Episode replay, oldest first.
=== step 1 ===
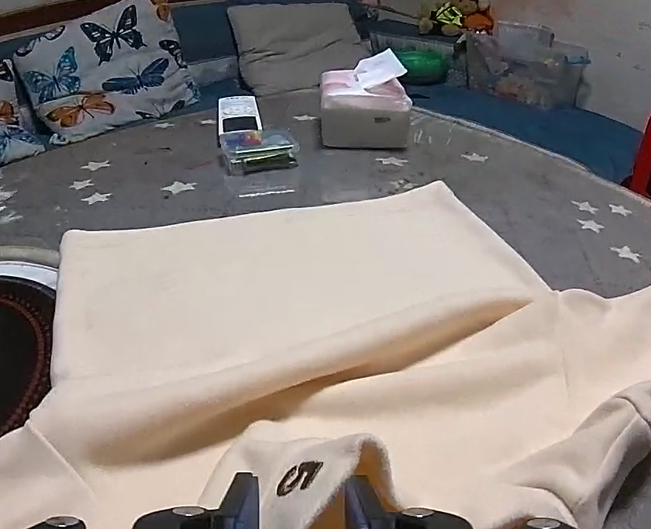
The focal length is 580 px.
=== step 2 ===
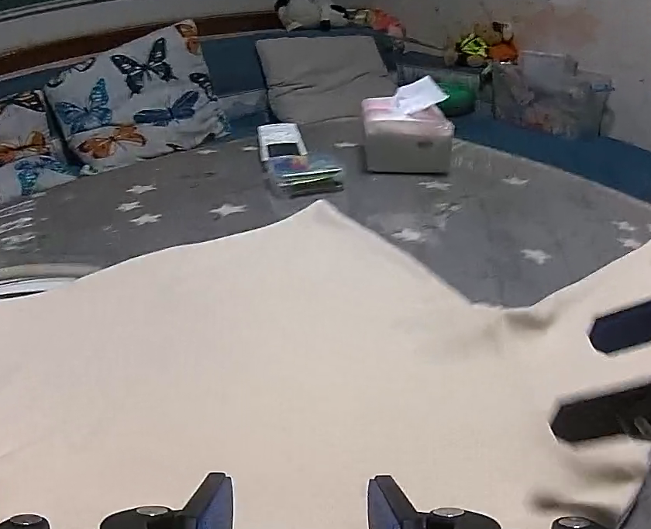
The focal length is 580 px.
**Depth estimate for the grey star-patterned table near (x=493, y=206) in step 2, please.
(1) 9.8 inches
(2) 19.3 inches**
2

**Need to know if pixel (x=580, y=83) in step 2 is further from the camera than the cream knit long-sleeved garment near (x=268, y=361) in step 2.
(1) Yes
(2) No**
1

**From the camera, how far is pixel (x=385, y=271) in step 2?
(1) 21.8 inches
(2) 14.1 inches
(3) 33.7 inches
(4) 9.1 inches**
2

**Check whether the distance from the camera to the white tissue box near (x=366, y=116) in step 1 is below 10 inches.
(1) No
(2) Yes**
1

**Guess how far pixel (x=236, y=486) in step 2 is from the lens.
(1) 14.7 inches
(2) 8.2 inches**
2

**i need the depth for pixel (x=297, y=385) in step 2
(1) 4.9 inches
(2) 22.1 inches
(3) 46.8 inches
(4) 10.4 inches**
4

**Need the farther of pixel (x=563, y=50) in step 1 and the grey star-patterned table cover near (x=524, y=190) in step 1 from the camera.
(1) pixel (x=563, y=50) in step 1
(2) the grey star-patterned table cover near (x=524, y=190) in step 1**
1

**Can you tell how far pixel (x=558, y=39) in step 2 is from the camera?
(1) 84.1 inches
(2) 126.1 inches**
1

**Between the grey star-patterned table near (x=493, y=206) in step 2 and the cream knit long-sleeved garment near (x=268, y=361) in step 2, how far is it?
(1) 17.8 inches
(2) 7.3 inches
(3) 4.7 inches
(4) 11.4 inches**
4

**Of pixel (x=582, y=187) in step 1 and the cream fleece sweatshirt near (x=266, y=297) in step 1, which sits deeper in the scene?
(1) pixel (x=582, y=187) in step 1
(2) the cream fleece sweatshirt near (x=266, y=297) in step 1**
1

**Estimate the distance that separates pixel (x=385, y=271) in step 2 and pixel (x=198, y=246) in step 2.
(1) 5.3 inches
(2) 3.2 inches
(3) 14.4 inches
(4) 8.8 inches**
1

